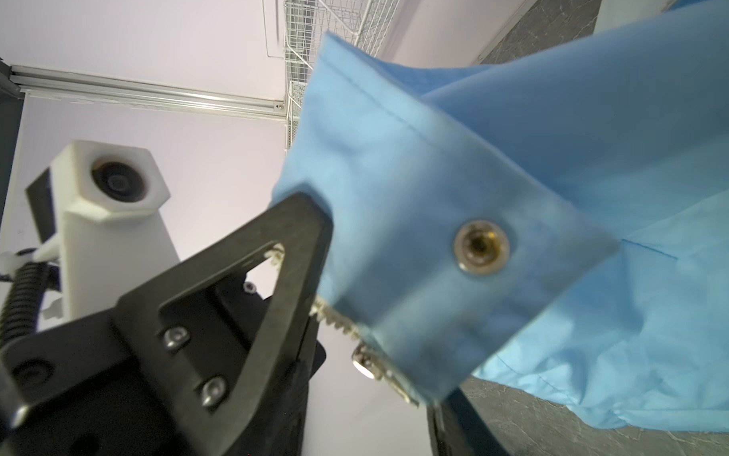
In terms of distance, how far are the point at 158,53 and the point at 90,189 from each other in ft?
1.99

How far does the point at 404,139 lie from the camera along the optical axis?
0.07 metres

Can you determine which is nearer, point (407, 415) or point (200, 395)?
point (200, 395)

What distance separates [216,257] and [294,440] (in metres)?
0.06

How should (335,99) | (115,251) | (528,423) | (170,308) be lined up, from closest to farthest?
(335,99)
(170,308)
(115,251)
(528,423)

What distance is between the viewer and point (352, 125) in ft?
0.23

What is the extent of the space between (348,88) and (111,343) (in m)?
0.10

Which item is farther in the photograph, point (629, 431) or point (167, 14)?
point (167, 14)

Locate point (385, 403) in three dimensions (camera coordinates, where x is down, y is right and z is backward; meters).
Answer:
(0.398, 0.052, -0.662)

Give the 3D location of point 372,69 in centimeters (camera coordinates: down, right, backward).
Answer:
(-3.7, 0.2, -6.5)

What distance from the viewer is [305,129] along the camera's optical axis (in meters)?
0.08

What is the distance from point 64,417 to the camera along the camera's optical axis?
7.5cm

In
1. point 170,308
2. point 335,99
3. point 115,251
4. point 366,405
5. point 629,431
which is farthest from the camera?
point 366,405

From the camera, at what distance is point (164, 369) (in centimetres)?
8.7

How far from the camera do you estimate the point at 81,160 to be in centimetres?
10.8

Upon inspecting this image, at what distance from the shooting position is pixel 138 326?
8.9 cm

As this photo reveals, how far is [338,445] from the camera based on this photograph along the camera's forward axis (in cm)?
62.1

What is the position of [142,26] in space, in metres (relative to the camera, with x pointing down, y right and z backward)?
(-0.337, -0.397, -0.473)

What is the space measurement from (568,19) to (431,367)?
513mm

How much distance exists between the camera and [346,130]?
7.2cm

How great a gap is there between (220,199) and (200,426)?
0.64m

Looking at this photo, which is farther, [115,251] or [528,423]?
[528,423]

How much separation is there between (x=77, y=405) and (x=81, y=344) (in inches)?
0.60
